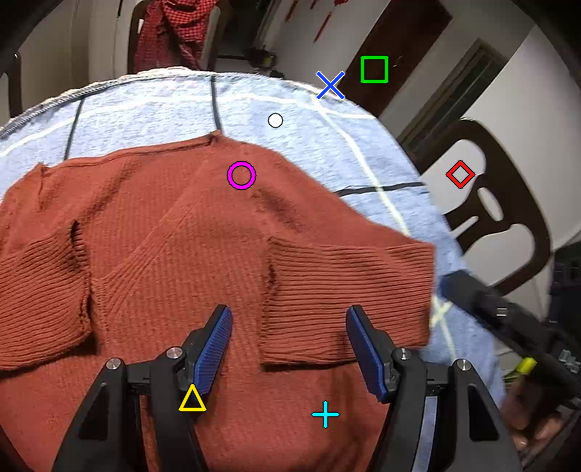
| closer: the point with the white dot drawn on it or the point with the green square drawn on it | the point with the white dot drawn on it |
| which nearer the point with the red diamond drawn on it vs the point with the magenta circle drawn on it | the point with the magenta circle drawn on it |
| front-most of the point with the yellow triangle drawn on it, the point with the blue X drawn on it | the point with the yellow triangle drawn on it |
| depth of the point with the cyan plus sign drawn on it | 0.10 metres |
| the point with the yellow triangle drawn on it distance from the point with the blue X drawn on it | 2.43 metres |
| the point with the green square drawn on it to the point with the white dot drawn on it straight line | 2.38 metres |
